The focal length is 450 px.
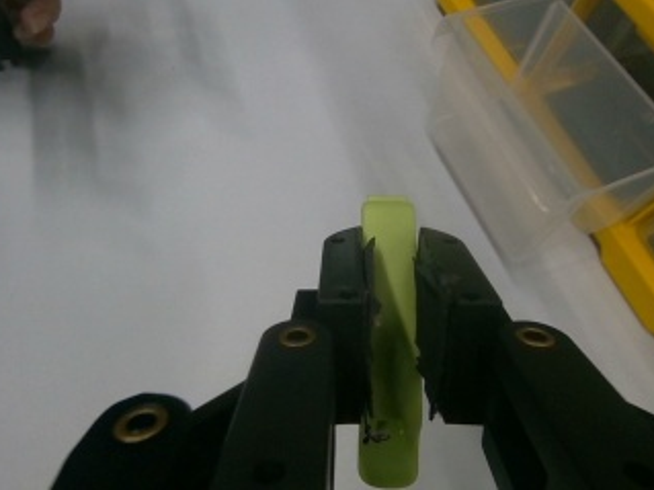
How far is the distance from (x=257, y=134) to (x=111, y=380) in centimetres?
17.9

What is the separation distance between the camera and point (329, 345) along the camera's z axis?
67mm

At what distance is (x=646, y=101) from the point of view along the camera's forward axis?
210mm

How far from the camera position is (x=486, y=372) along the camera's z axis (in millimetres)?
73

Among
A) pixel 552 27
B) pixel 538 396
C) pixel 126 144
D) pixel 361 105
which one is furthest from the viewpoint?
pixel 361 105

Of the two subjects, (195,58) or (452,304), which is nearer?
(452,304)

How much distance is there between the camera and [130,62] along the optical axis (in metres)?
0.34

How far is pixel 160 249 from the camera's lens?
0.894 feet

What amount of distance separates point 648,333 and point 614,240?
0.06m

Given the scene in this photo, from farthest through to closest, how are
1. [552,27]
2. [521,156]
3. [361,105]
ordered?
[361,105], [552,27], [521,156]

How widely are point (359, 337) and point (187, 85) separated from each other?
30.8cm

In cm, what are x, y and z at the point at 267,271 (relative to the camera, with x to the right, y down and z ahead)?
(-3.5, 1.6, 26.9)

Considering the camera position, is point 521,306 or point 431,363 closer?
point 431,363

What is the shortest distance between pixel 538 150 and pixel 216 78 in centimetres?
24.0

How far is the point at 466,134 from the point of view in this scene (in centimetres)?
24.7

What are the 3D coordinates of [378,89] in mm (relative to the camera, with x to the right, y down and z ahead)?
(39, -119, 338)

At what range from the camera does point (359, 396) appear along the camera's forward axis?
7.5 centimetres

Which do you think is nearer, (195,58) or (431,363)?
(431,363)

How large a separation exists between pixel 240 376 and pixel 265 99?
0.20 m

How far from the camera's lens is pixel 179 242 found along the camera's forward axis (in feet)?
0.90

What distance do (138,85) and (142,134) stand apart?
4.6 centimetres

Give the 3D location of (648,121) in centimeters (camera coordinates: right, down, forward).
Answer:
(15.9, -6.1, 21.2)

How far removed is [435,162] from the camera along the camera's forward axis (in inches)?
12.20
